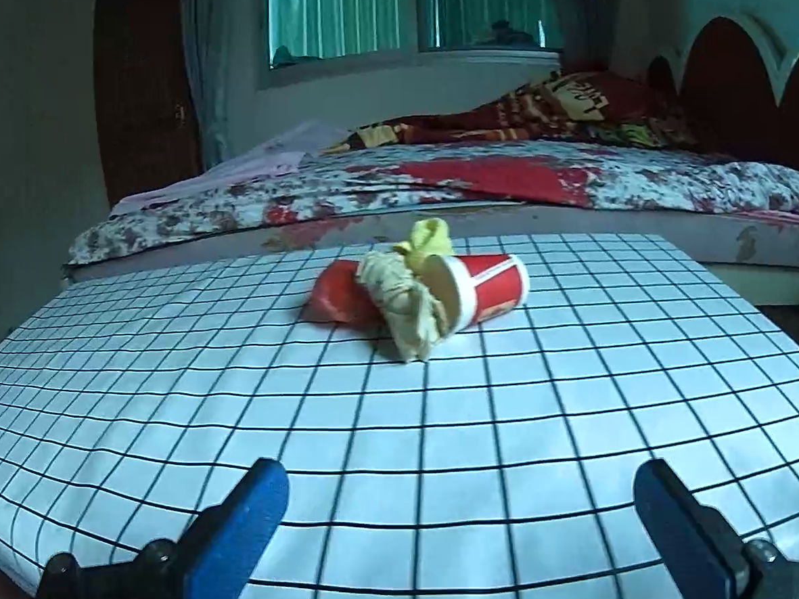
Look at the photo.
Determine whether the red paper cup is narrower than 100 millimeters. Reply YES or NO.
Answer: YES.
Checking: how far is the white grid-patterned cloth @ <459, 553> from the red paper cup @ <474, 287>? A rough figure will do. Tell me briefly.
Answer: Roughly 203 millimeters in a straight line.
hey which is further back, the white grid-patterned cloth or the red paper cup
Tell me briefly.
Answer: I'd go with the red paper cup.
